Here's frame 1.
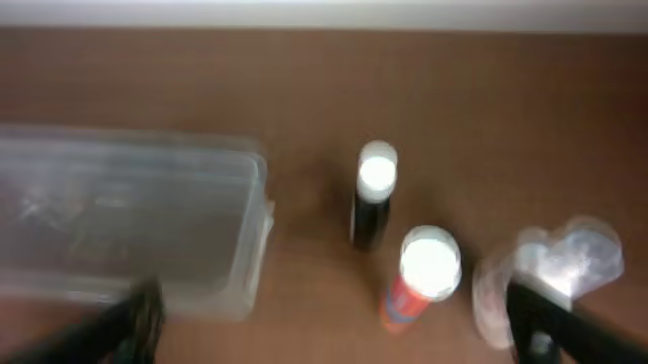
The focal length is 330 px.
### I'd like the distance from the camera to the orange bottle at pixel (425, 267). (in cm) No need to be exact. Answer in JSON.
{"estimate_cm": 19}

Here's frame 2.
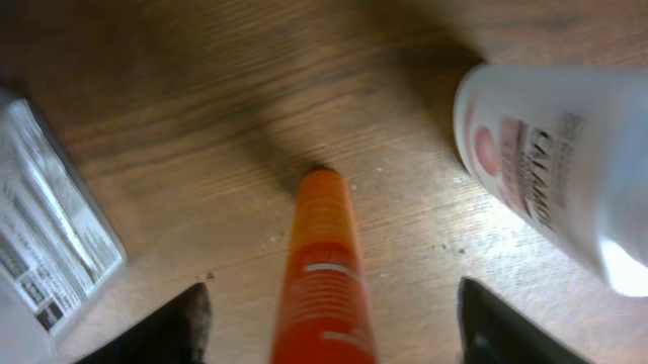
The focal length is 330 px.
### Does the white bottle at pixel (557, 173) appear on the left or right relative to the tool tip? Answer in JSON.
{"estimate": "right"}

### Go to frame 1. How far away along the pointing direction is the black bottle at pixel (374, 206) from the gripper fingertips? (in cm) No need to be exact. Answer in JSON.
{"estimate_cm": 16}

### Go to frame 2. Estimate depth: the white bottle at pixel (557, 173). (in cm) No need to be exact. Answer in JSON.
{"estimate_cm": 9}

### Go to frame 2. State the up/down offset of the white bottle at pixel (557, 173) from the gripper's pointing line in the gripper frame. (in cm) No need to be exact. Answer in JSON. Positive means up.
{"up_cm": 4}

